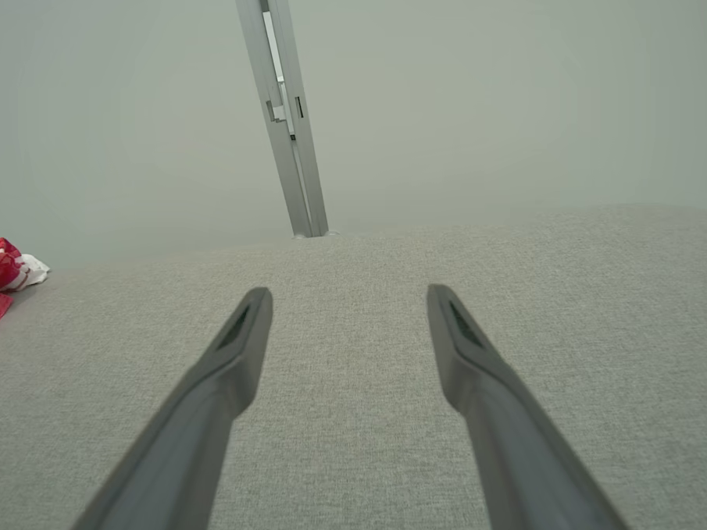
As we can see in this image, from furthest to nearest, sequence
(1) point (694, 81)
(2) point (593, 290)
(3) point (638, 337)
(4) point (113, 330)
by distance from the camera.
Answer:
(1) point (694, 81) > (4) point (113, 330) > (2) point (593, 290) > (3) point (638, 337)

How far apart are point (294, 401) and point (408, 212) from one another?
574 mm

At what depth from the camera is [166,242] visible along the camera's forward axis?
0.825 meters

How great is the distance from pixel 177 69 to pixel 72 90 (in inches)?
8.34

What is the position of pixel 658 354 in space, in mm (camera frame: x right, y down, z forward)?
(195, 58, 252)

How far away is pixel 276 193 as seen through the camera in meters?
0.760

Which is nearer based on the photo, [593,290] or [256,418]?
[256,418]

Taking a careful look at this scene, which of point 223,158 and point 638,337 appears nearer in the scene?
point 638,337

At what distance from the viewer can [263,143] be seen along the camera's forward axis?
2.336 feet

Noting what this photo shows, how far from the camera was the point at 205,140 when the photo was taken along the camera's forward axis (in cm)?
71.2

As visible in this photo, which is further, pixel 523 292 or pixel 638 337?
pixel 523 292

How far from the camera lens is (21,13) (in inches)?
23.93

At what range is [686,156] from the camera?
2.281ft

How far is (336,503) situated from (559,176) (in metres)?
0.712

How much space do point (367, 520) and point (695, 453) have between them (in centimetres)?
16.9

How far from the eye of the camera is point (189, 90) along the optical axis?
66.8 cm

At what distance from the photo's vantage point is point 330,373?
26.6cm

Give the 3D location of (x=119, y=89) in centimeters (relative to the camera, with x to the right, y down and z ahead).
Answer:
(-42.1, -31.8, 67.0)

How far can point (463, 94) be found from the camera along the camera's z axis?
2.157 ft

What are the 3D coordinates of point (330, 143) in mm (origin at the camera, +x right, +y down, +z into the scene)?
(-43, -224, 708)

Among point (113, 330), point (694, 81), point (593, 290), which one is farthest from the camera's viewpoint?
point (694, 81)

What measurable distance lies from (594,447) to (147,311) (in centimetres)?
36.5

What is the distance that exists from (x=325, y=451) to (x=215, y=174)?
650mm
